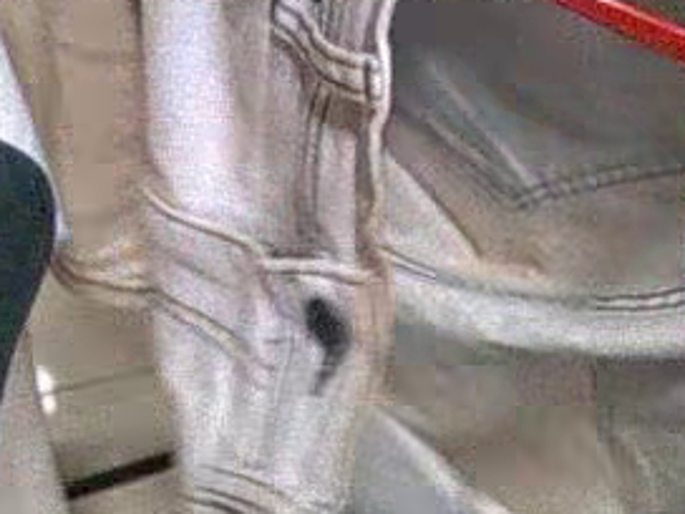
i need the depth for point (610, 23)
No need to be exact.
=> 28 cm
Can you measure point (371, 222) to point (358, 326)? No need to be exact.
=> 4 cm
Camera distance of point (371, 222)? No need to be exact.
=> 29 cm
Give me the range from the camera to point (3, 230). No need to be exact.
=> 9 cm
Guess how far point (532, 265) is from the lens. No need to be exact.
=> 32 cm
please estimate depth for point (557, 215)
No need to be exact.
=> 32 cm
Say the depth of point (230, 248). No need to be exact.
=> 33 cm
